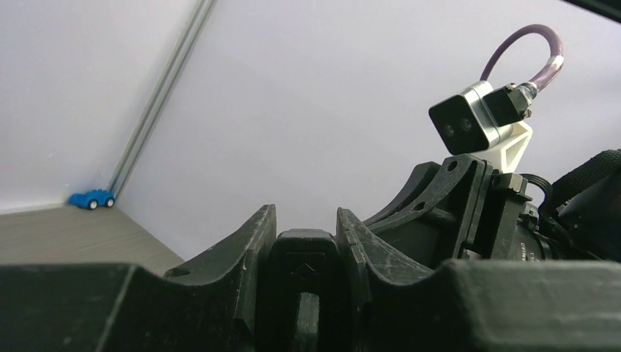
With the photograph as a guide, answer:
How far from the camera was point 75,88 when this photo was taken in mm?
643

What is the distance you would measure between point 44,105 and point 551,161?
101.4 cm

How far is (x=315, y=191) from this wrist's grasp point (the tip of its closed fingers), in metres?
0.602

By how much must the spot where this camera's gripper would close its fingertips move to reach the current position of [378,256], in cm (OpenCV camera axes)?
(2.2, 0.4, -6.1)

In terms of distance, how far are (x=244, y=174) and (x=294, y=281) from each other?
0.708 meters

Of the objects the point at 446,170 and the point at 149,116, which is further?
the point at 149,116

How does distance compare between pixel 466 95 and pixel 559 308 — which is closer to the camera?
pixel 559 308

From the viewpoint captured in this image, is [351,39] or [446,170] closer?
[446,170]

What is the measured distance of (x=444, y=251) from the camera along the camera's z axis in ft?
0.527

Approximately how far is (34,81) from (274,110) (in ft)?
1.527

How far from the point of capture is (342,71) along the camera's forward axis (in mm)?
734

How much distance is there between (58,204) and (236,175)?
0.404 meters

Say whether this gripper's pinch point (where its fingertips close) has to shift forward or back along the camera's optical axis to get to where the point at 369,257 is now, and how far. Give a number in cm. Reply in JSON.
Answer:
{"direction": "back", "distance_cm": 6.1}

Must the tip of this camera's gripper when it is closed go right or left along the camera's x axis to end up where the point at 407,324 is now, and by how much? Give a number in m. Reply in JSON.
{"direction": "right", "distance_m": 0.018}

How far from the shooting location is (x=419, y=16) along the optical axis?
0.691 m

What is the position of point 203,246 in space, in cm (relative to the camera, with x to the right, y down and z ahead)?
(-27.9, 18.2, 81.9)

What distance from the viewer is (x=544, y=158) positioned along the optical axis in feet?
2.086

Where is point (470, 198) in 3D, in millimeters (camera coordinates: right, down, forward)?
(82, 11, 161)

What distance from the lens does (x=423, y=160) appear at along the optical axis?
27.40 inches

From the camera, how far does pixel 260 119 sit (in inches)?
30.85

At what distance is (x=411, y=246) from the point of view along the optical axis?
163 mm

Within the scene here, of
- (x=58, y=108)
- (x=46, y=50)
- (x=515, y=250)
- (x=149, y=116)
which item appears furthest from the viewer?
(x=149, y=116)

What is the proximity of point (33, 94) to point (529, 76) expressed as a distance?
0.964 m

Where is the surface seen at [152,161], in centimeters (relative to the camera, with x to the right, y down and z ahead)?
(-43.1, -4.1, 85.9)

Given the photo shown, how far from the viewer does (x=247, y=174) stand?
79.2cm

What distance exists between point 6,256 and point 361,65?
0.764 meters

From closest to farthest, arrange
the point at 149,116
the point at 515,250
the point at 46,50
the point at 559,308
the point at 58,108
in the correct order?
the point at 559,308, the point at 515,250, the point at 46,50, the point at 58,108, the point at 149,116
